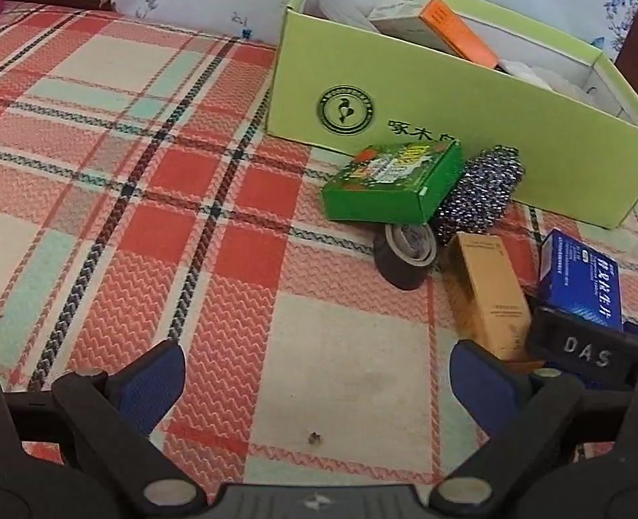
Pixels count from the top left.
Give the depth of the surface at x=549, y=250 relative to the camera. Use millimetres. 285 millimetres
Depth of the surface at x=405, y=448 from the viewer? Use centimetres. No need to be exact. 20 centimetres
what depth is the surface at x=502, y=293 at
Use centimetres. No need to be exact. 24 centimetres
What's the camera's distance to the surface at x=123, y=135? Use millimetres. 282 millimetres
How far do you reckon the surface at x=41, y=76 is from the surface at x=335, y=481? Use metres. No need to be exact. 0.32 metres
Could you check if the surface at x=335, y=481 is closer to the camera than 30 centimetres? yes
